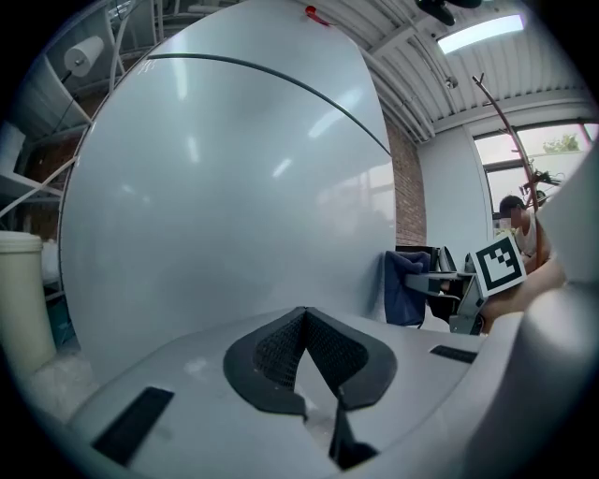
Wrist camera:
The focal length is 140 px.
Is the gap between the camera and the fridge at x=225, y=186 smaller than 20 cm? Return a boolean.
True
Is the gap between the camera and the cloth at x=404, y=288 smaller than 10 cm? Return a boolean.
False
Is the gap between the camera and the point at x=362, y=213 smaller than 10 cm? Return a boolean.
False
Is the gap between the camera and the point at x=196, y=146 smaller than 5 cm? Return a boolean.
False
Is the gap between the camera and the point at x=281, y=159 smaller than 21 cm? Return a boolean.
True
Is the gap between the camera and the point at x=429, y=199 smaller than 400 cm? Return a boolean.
True
